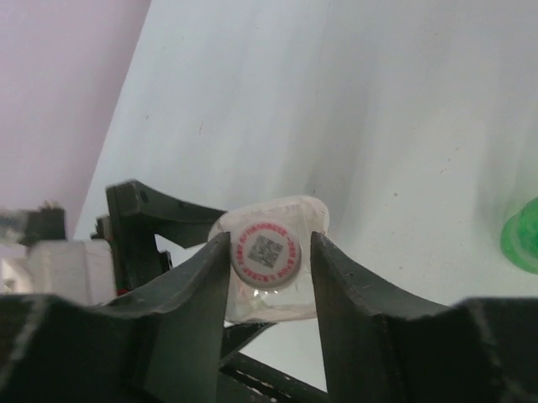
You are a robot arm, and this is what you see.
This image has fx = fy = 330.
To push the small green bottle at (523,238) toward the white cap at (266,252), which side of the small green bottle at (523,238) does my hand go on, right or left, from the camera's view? right
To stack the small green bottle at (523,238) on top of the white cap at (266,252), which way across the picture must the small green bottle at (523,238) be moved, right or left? left
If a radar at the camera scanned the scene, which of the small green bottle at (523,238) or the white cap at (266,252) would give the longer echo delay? the small green bottle
